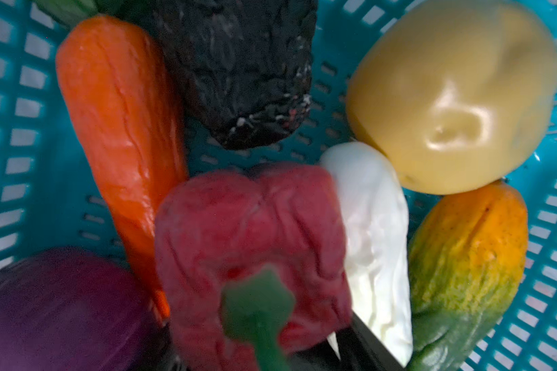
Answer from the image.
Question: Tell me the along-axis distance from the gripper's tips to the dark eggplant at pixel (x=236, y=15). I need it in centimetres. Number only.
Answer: 1.4

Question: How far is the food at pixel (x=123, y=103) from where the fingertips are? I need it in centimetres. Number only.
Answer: 9.1

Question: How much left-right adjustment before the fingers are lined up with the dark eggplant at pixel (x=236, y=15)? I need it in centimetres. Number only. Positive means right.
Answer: -0.6

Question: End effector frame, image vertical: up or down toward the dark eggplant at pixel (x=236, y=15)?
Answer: up

